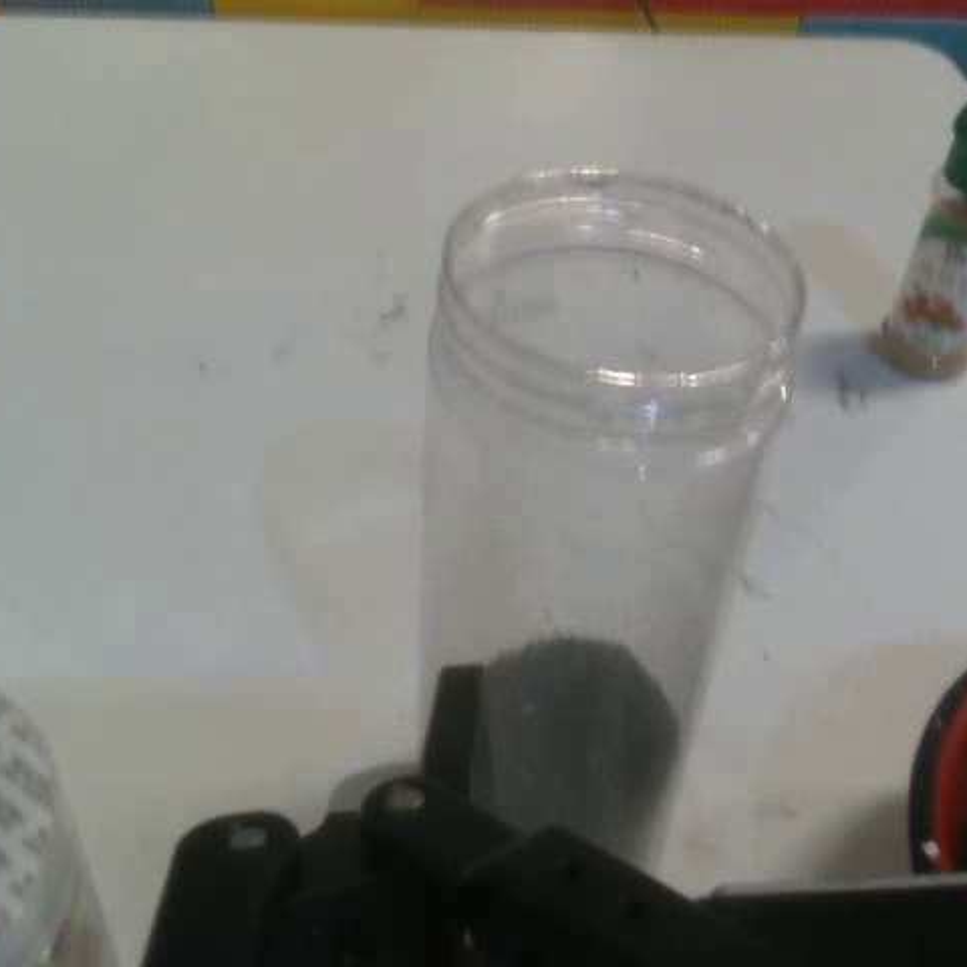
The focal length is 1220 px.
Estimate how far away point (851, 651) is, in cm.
37.4
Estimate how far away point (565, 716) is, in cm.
23.2
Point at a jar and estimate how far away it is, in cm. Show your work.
Position in the image: (555, 599)
Endpoints: (425, 482), (741, 535)
Apparent span = √((741 - 425)² + (535 - 482)²) = 320 px
Real span ≈ 5.8 cm
Distance = focal length · real span / apparent span = 1220 · 5.8 / 320 = 22.1 cm
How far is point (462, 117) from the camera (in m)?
0.590
